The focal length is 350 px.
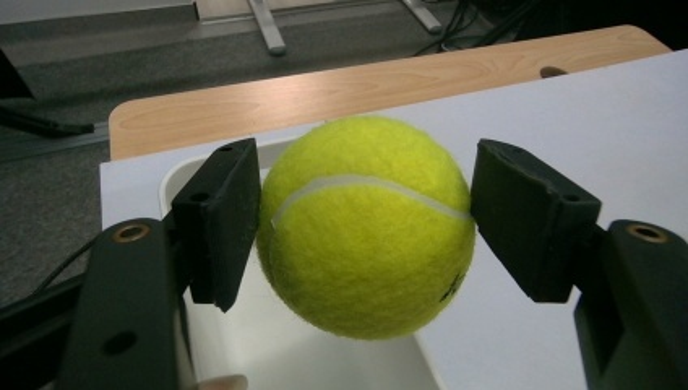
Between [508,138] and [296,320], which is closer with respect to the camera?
[296,320]

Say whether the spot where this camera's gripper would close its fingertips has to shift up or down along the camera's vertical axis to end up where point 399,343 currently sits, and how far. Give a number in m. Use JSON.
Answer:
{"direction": "down", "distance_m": 0.081}

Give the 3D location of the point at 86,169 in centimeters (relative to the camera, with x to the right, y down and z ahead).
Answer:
(-79.4, -7.9, 107.9)

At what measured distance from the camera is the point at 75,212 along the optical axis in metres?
1.001

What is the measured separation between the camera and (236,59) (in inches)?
57.17

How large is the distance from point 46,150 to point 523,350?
4.528ft

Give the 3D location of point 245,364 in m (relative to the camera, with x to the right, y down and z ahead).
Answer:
(-0.062, 0.108, 0.223)

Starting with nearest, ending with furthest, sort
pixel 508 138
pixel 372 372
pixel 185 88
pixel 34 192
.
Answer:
pixel 372 372
pixel 508 138
pixel 34 192
pixel 185 88

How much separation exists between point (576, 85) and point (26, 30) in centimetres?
191.1

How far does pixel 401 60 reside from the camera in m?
0.466

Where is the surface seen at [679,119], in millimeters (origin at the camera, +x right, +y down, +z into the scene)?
(409, -93, 427)

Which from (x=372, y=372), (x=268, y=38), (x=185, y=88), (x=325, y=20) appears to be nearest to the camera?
(x=372, y=372)

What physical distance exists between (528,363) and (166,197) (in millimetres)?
258

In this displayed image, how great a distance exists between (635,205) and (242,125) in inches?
15.77

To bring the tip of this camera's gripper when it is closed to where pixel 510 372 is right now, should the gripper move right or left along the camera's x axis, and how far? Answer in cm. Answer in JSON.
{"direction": "right", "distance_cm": 10.9}

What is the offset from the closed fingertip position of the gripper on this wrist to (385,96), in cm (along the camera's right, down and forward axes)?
(4.5, -11.4, 31.5)

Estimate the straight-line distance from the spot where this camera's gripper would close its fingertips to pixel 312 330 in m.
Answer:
0.164

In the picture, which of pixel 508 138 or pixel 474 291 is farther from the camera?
pixel 508 138

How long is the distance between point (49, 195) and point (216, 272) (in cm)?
126.3

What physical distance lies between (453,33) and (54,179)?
5.715 ft

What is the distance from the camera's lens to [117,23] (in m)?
1.495

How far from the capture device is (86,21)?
58.09 inches

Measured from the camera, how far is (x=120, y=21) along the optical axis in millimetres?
1502

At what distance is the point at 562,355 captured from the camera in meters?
0.250

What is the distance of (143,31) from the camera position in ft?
4.866

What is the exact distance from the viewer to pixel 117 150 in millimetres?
338
